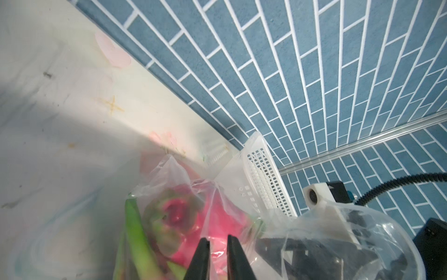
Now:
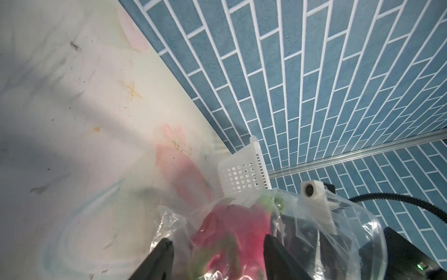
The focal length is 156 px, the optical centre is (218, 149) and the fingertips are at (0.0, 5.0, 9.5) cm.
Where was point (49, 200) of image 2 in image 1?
[19, 213]
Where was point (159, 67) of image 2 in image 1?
[145, 78]
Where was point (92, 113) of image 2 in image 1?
[67, 132]
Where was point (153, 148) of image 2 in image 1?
[137, 157]
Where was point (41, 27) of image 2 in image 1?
[13, 65]
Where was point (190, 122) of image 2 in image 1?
[183, 126]
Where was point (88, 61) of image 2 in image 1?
[62, 86]
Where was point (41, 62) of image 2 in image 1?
[13, 95]
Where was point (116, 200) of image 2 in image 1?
[93, 208]
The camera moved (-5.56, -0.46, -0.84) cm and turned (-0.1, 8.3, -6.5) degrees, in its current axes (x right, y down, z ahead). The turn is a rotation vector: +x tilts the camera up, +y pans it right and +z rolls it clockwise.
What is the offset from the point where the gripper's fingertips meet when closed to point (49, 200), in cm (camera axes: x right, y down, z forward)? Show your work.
Same point in image 1: (19, 213)
Lens distortion: small
Corrected for the turn = (19, 213) rotated by (0.1, -8.3, 6.5) degrees = (-63, 198)
Disparity in x = -63 − 49 = -112 px
Pixels from centre = -63 − 218 = -281 px
Depth = (focal length × move right − pixels from centre × move ahead) ÷ disparity = (156 × (-5.56) − (-281) × (-0.84)) ÷ (-112) = (-867.36 − 236.04) ÷ (-112) = -1103.4 ÷ (-112) = 9.9 cm
Right of the camera ≈ -10.8 cm
Down from the camera ≈ 2.9 cm
Offset = (right, down, depth) − fingertips = (-10.8, 2.9, 9.9) − (0.0, 5.0, 9.5) = (-10.8, -2.1, 0.4) cm
Is that point where the fingertips would close? no
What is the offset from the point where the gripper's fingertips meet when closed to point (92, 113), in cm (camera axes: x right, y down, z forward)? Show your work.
Same point in image 1: (67, 132)
Lens distortion: small
Corrected for the turn = (67, 132) rotated by (0.1, -8.3, 6.5) degrees = (19, 107)
Disparity in x = 19 − 92 = -73 px
Pixels from centre = 19 − 218 = -199 px
Depth = (focal length × move right − pixels from centre × move ahead) ÷ disparity = (156 × (-5.56) − (-199) × (-0.84)) ÷ (-73) = (-867.36 − 167.16) ÷ (-73) = -1034.52 ÷ (-73) = 14.2 cm
Right of the camera ≈ -11.4 cm
Down from the camera ≈ -3.1 cm
Offset = (right, down, depth) − fingertips = (-11.4, -3.1, 14.2) − (0.0, 5.0, 9.5) = (-11.4, -8.1, 4.7) cm
Is that point where the fingertips would close? no
